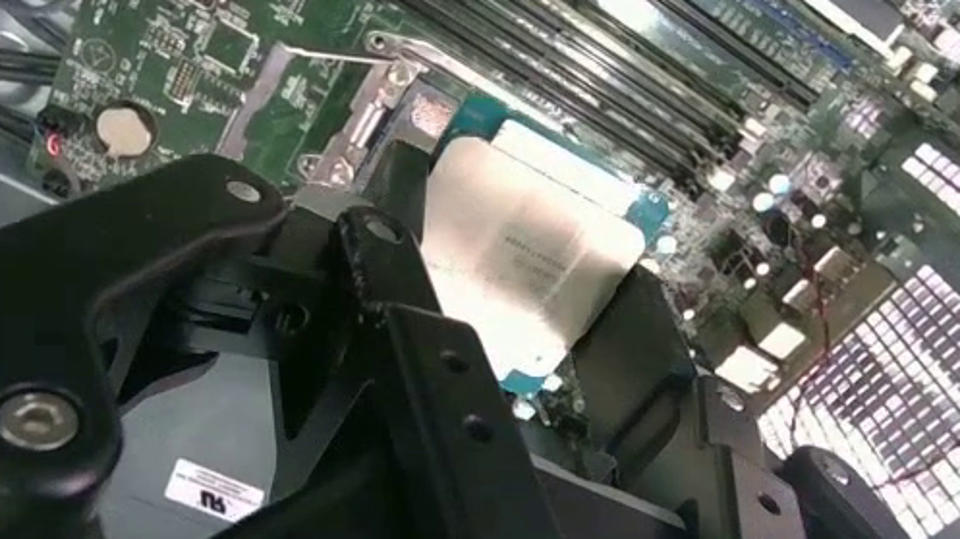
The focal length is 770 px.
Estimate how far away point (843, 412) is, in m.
0.288
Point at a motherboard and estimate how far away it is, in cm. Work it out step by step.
Position in the image: (713, 4)
Endpoints: (60, 73), (953, 73)
Size in the image = 953 - 60 = 893 px
Physical size ≈ 33.7 cm
Depth = focal length * physical size / size in the image = 770 * 33.7 / 893 = 29.1 cm
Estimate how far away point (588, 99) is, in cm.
29.1
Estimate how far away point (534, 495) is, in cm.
7.3
